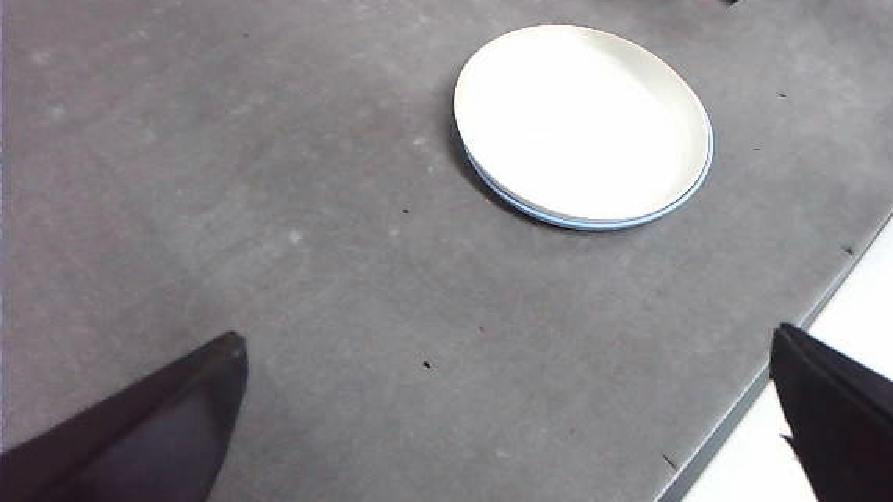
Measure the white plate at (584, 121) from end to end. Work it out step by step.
Real size ≈ 19.9 cm
Edge pixels: (455, 128), (710, 128)
Apparent size = 710 - 455 = 255 px
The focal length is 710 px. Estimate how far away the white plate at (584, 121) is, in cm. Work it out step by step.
Distance from the camera = focal length · real size / apparent size = 710 · 19.9 / 255 = 55.4 cm
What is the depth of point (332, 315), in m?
0.469
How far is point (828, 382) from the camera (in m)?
0.101
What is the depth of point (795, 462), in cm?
43.3
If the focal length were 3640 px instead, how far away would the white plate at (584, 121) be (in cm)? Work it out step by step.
Distance from the camera = focal length · real size / apparent size = 3640 · 19.9 / 255 = 284.1 cm
